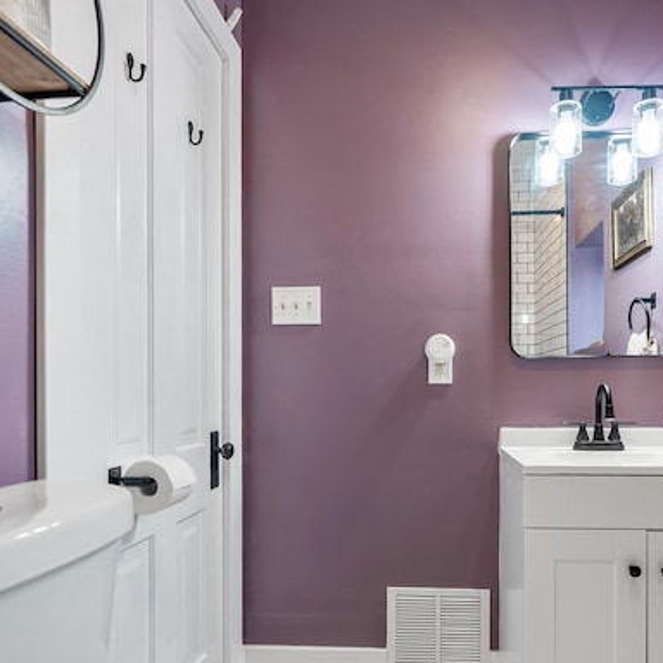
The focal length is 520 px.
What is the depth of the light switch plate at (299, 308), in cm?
175.5
